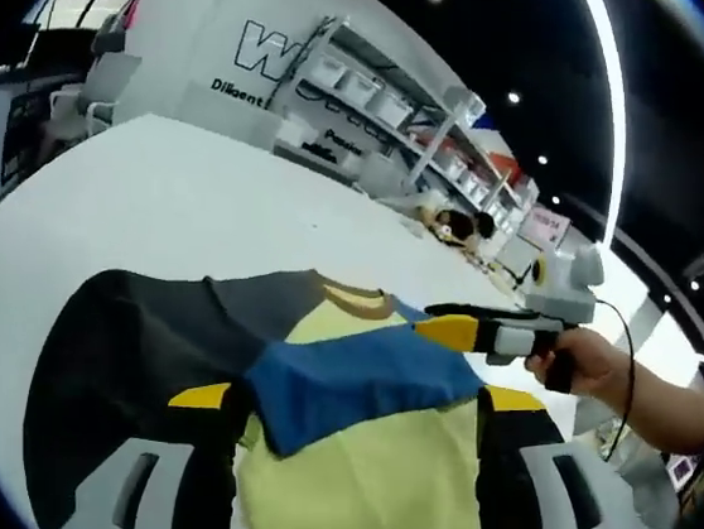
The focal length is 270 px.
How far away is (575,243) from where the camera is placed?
13.645 ft

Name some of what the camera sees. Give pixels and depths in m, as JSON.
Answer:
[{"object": "garment", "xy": [362, 475], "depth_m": 0.137}]

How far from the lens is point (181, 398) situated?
80 millimetres

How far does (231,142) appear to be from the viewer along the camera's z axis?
29.82 inches

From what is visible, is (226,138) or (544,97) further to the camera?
(544,97)

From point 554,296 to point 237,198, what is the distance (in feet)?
1.479

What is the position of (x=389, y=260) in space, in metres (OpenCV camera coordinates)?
(0.079, -0.008, 0.569)

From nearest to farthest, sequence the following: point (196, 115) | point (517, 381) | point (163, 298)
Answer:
point (163, 298), point (517, 381), point (196, 115)

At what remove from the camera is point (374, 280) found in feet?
1.417

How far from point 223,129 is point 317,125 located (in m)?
1.840

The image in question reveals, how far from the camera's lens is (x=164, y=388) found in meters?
0.101

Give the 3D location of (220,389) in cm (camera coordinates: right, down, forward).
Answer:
(-5.5, 5.1, 9.3)

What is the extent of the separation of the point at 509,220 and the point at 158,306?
5.061 metres

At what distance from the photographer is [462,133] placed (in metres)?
2.604

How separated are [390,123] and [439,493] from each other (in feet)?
7.883

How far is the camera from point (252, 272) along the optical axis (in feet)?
0.891

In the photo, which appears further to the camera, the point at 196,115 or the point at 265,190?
the point at 196,115

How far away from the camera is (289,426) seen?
0.455 feet
